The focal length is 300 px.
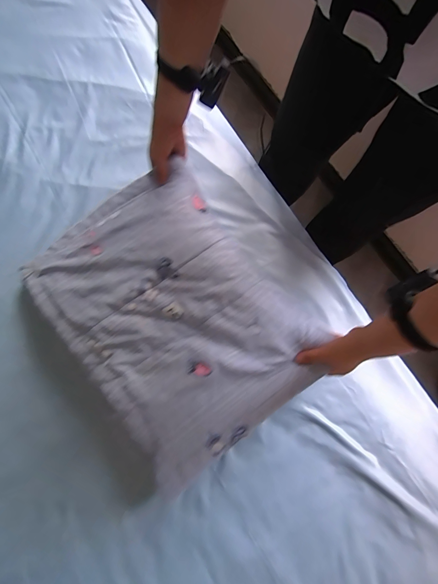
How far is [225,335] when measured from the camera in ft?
1.659

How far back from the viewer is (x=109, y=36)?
713 millimetres

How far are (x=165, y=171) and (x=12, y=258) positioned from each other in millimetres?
380

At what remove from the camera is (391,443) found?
0.560m

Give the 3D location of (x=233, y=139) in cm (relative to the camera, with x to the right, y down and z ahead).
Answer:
(3.3, -35.7, 70.4)

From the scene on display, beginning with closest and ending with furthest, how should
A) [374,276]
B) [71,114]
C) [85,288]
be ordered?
[85,288], [71,114], [374,276]

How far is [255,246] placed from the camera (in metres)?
0.632

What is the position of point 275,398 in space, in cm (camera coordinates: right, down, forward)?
(9.3, 17.6, 49.6)

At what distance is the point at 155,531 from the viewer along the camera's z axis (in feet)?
1.786

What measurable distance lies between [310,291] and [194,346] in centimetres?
27.7

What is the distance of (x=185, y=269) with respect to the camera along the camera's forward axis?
20.10 inches

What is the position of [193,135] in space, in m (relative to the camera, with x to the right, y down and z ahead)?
(-0.056, -0.352, 0.676)

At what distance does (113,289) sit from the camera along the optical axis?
20.37 inches

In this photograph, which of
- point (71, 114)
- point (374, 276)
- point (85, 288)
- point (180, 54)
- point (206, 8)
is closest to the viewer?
point (206, 8)

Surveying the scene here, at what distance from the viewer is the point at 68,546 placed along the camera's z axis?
528 mm

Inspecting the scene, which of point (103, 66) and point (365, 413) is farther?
point (103, 66)

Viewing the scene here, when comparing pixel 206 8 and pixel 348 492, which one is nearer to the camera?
pixel 206 8

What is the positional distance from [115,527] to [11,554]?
17.2 cm

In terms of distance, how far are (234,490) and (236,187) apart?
61.2 centimetres

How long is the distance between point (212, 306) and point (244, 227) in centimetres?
21.6

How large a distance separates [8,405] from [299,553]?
59.6 centimetres

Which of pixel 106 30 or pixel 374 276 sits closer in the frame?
pixel 106 30

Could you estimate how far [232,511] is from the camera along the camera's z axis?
555mm
